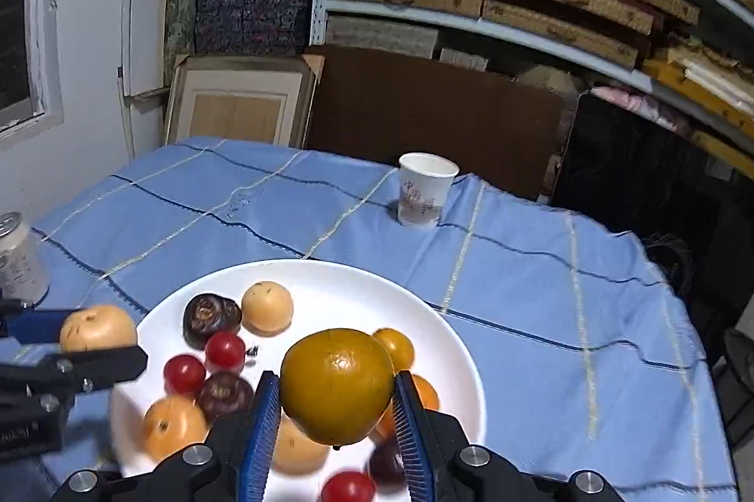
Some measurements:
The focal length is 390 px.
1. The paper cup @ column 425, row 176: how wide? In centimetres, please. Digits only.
5.9
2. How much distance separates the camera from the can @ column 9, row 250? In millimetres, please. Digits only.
270
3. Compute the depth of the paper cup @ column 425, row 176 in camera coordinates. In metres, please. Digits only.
0.437
